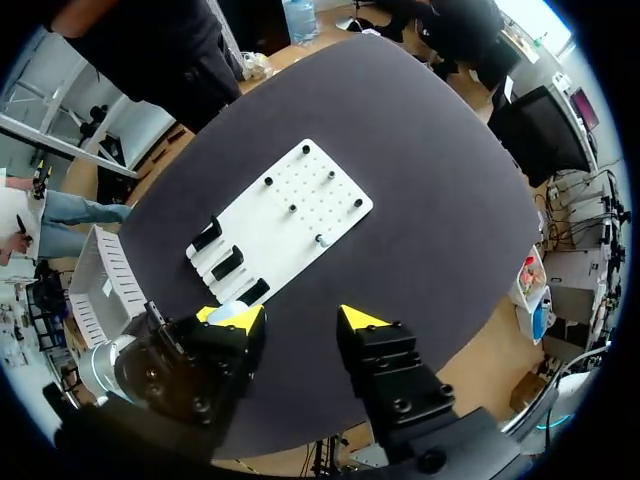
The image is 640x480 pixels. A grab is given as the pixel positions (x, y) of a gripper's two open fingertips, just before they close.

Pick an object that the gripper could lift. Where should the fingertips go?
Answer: [[224, 253], [240, 273]]

